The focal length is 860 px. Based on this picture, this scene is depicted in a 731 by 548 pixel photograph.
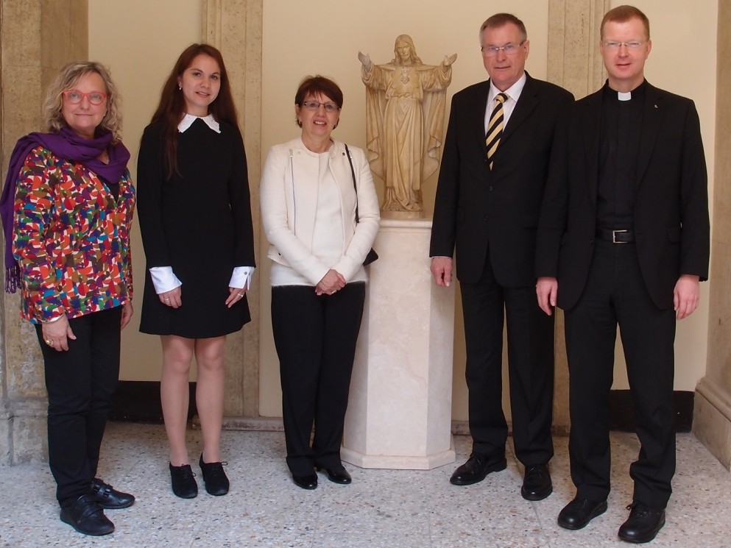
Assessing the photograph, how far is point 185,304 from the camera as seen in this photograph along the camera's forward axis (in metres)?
3.51

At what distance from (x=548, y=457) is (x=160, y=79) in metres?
2.83

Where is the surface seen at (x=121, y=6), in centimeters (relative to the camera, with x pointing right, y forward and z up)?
(-132, 468, 145)

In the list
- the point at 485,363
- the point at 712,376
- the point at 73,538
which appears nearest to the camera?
the point at 73,538

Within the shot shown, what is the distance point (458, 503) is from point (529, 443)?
408mm

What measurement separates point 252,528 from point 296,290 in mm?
989

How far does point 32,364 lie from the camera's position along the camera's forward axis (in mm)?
4070

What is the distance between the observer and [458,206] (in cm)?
380

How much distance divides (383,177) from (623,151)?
128 centimetres

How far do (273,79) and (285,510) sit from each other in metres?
2.32

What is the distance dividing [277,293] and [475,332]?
896 mm

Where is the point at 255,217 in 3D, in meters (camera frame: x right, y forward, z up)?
(-0.59, 4.64, 0.30)

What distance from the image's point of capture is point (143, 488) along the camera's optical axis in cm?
376

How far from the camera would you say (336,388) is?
12.6ft

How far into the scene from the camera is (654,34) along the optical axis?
4563 mm

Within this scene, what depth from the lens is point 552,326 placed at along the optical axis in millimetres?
3741

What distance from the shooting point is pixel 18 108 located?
398 centimetres

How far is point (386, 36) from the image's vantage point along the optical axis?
4.63 meters

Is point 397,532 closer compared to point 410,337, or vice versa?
point 397,532

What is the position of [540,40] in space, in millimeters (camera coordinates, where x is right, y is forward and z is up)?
(926, 4571, 1233)

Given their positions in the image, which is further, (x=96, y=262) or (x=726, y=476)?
(x=726, y=476)

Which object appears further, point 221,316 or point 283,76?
point 283,76

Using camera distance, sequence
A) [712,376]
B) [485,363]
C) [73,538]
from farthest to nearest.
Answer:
[712,376], [485,363], [73,538]
